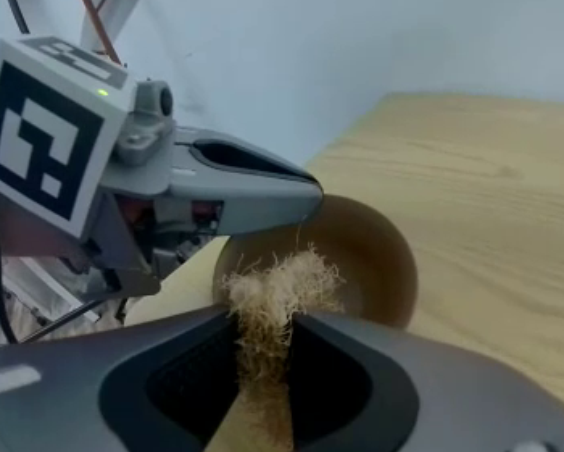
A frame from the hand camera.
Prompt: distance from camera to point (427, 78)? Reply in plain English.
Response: That's 36.4 centimeters.

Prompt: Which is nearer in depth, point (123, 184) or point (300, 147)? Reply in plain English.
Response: Point (123, 184).

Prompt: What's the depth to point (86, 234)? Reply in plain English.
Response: Looks like 9.0 centimeters.

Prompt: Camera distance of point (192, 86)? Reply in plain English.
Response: I'd say 86.3 centimeters.

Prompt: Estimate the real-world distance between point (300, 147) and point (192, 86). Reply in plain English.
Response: Approximately 55.9 centimeters.

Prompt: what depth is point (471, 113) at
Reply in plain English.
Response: 29.1 centimeters or so.

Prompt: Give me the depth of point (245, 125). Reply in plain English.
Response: Close to 82.8 centimeters.

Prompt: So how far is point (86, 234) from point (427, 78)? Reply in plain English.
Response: approx 52.7 centimeters

